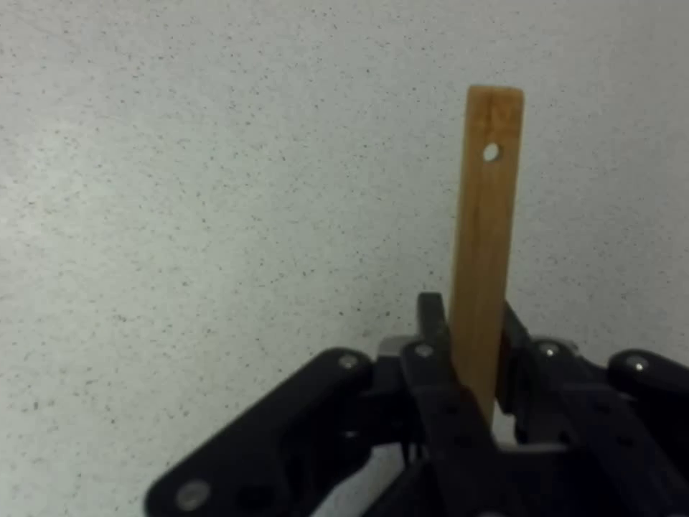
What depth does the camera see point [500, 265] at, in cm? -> 13.2 cm
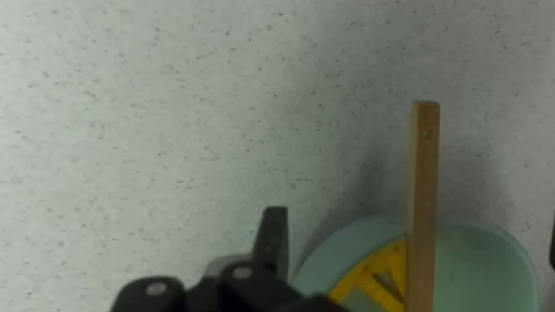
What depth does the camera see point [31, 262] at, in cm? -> 28.3 cm
